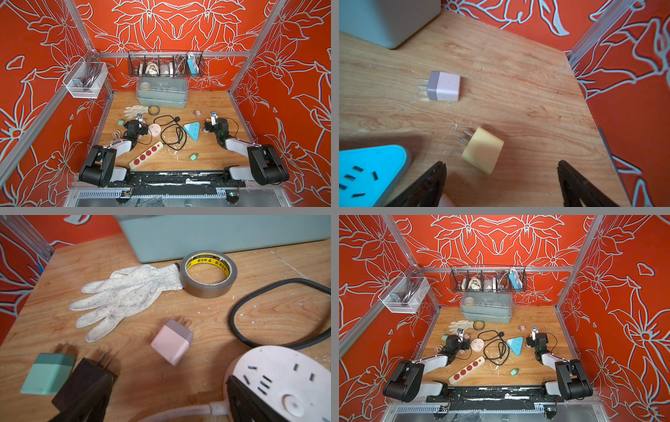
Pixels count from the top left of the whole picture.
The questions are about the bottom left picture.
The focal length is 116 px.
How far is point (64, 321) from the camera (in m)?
0.216
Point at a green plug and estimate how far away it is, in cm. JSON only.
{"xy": [48, 374], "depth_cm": 14.8}
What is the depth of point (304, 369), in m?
0.112
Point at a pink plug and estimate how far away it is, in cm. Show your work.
Location: (171, 342)
Endpoints: (161, 328), (188, 347)
Apparent size = sqrt((188 - 161)**2 + (347 - 328)**2) = 33 px
Actual size ~ 4.2 cm
Depth = focal length * actual size / apparent size = 116 * 4.2 / 33 = 14.8 cm
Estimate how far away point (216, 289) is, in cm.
18.0
